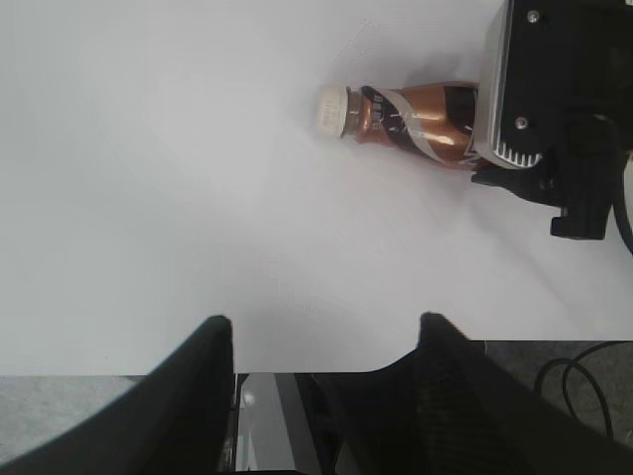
Q: How big is the white cap along its longest side?
A: About 3.3 centimetres.
Q: What is the Euclidean distance between the white cap at [332, 101] and the bottle at [427, 121]?
A: About 6.1 centimetres.
Q: Ignore everything else; how wide is the white cap?
A: About 1.8 centimetres.
